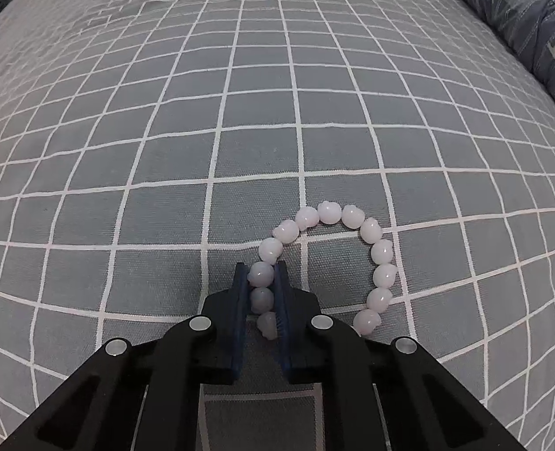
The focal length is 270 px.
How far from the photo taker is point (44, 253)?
0.117 metres

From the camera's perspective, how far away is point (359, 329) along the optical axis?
11.0 cm

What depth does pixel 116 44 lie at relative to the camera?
0.215 m

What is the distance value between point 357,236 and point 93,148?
0.581 feet

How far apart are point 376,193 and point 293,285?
69 millimetres

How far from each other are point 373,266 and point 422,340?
4.7 cm

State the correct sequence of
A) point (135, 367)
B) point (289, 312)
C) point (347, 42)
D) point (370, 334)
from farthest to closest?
point (347, 42), point (370, 334), point (289, 312), point (135, 367)

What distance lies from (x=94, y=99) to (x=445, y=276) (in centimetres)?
28.4

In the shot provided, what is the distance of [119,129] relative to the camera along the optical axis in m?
0.158

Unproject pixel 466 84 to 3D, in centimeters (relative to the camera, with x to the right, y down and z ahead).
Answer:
(20.4, -14.3, 20.7)

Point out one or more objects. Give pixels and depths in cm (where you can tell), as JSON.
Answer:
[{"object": "folded blue-grey quilt", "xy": [527, 15]}, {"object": "pale pink bead bracelet", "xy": [377, 245]}, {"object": "grey checked bedspread", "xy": [217, 117], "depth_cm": 16.3}]

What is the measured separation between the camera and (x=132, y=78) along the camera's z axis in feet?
0.606

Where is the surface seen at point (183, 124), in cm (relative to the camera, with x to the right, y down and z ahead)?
(-6.1, -6.5, 16.0)

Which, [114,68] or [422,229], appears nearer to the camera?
[422,229]

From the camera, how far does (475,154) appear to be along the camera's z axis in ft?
0.535

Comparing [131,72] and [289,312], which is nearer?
[289,312]

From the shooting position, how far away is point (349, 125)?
165 millimetres

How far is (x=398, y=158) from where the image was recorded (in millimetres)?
155
